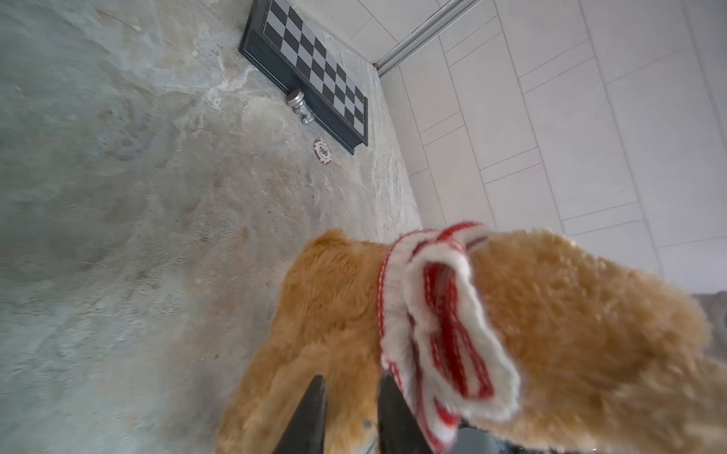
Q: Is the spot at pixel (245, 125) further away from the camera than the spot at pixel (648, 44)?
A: no
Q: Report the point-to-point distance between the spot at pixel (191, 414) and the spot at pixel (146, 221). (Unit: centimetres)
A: 16.2 centimetres
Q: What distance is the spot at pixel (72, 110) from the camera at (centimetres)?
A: 20.5 centimetres
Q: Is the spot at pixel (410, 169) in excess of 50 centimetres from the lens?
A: yes
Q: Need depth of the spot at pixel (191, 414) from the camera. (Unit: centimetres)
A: 21.8 centimetres
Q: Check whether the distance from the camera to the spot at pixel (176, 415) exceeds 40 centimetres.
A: no
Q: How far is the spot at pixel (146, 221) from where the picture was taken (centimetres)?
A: 22.5 centimetres
